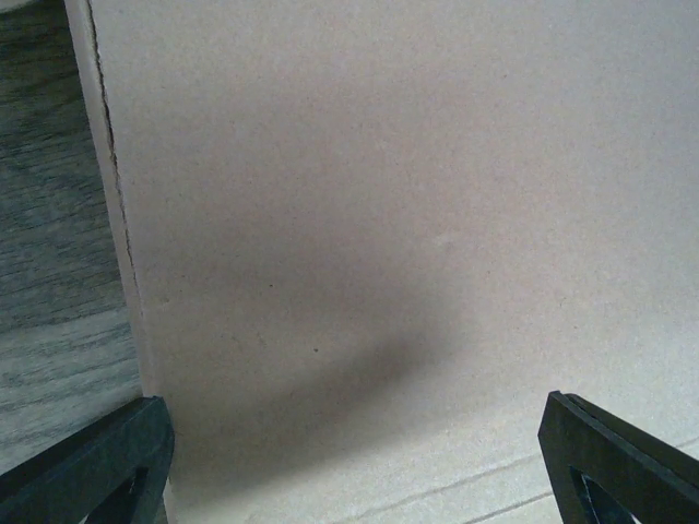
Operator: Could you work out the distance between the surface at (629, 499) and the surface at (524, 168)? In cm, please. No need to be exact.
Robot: 8 cm
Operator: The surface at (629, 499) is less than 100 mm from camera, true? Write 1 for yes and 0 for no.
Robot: 1
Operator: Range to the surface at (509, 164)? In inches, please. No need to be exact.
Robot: 5 in
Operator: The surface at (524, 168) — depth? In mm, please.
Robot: 121 mm
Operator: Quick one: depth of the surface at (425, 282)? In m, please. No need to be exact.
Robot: 0.11 m
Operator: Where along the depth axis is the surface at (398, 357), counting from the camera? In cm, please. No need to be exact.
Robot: 11 cm
